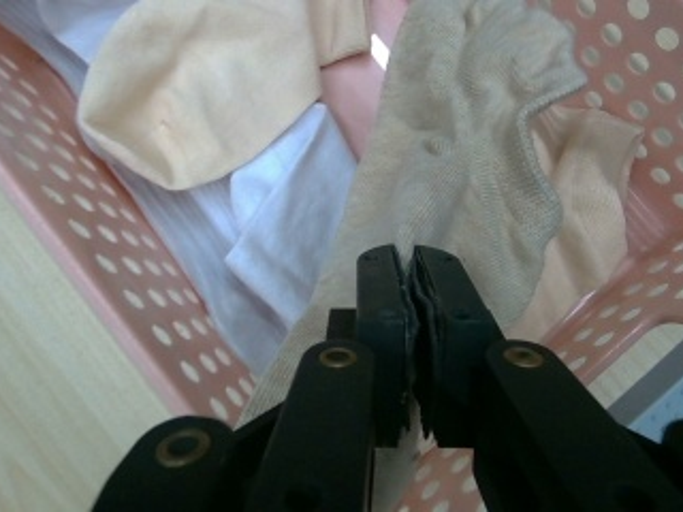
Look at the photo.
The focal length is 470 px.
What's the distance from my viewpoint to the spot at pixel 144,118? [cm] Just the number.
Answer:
20.5
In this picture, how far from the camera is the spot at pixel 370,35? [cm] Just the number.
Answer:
22.5
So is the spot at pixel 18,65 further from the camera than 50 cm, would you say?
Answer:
no
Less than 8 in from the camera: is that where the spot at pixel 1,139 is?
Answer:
yes
